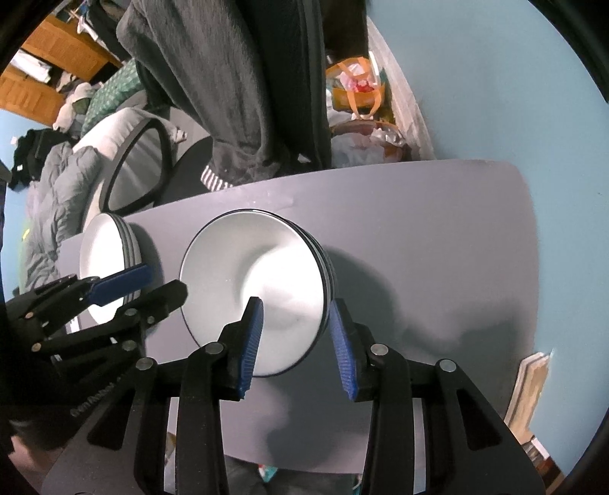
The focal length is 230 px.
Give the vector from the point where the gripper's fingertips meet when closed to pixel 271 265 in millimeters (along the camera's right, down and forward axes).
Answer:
(-21, -21, 66)

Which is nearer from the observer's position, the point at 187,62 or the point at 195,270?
the point at 195,270

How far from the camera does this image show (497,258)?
17.4 centimetres

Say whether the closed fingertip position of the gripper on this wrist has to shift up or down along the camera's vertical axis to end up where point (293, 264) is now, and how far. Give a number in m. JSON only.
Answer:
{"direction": "up", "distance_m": 0.022}

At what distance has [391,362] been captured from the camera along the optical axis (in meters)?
0.069

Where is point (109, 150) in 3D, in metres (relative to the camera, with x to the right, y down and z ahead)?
(-0.821, -0.427, 0.731)

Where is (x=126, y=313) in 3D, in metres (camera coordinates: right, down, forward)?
(-0.086, 0.034, 0.094)

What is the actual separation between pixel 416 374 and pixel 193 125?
4.657 ft

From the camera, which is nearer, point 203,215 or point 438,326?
point 438,326

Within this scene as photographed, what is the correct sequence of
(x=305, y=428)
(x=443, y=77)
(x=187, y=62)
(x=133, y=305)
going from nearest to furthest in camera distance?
1. (x=133, y=305)
2. (x=305, y=428)
3. (x=187, y=62)
4. (x=443, y=77)

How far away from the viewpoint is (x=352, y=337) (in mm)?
87

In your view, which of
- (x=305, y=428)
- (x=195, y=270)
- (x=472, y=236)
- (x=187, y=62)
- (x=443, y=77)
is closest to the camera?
(x=195, y=270)

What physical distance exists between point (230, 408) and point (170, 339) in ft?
0.397

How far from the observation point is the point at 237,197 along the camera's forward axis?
0.251m

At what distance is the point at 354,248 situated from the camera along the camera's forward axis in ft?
0.703

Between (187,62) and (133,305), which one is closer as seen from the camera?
(133,305)

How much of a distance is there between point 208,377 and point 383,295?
7.06 inches

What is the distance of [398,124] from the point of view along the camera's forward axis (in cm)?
63.4

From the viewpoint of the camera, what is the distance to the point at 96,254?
0.292 meters

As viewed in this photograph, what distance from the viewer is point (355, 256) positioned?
0.214 metres

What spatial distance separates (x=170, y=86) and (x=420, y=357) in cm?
55.5

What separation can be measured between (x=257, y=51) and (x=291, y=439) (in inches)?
18.16

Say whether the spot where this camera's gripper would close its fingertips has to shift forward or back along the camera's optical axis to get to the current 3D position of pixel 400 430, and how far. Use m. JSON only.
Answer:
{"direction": "back", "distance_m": 0.087}

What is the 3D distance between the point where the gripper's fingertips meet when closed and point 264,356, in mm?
55

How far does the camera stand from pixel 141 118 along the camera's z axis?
2.848ft

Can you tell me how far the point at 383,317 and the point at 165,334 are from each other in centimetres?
27.4

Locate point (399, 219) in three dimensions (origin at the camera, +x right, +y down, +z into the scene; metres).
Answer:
(0.098, -0.026, 0.204)
